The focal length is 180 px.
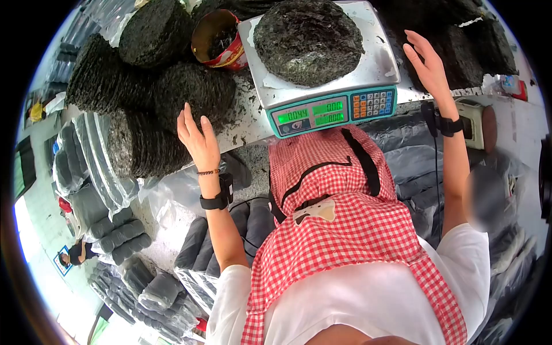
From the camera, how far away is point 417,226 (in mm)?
684

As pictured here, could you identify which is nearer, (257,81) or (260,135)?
(257,81)

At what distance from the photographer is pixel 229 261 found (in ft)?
1.12

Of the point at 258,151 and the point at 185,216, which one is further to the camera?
the point at 185,216

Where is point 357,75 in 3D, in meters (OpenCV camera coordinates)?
(0.154, -0.217, 0.303)

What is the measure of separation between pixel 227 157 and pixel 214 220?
0.77 meters

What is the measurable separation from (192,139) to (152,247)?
290.9cm

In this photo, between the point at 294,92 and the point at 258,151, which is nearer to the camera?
the point at 294,92

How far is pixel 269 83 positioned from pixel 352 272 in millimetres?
362

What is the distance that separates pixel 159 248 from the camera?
2100 millimetres

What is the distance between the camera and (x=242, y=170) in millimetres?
1258

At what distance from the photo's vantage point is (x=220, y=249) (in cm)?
33.9

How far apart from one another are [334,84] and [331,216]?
26.3cm

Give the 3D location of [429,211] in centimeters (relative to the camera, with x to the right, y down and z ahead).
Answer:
(73.9, 16.8, 65.9)

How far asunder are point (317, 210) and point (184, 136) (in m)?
0.29

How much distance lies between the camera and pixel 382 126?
1.04 m

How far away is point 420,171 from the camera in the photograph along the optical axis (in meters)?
1.07

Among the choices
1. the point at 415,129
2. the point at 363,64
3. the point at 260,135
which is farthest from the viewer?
the point at 415,129

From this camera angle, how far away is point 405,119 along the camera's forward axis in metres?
0.96

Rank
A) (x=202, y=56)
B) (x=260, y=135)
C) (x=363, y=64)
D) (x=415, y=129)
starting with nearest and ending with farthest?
(x=363, y=64), (x=202, y=56), (x=260, y=135), (x=415, y=129)

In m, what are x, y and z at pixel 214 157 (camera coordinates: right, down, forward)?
(-0.135, -0.041, 0.321)

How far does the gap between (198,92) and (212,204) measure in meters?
0.28

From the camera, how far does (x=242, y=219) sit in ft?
4.55
